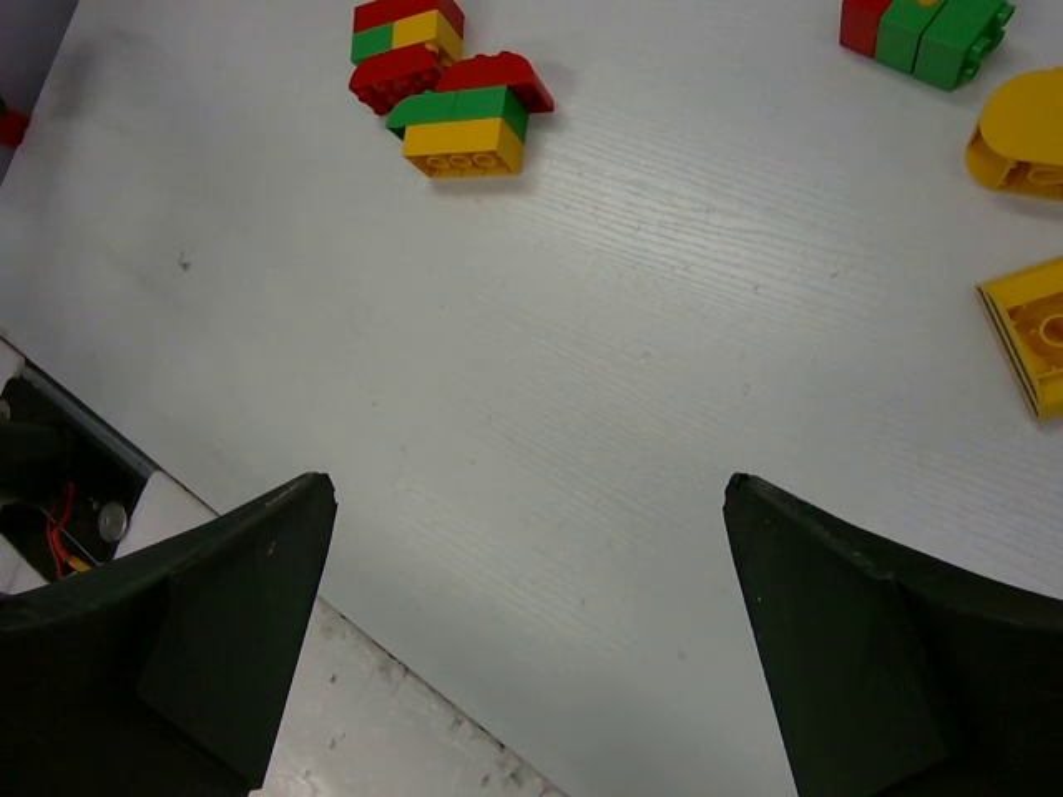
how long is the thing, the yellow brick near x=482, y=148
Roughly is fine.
about 7 cm
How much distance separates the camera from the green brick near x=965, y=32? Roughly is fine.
about 27 cm
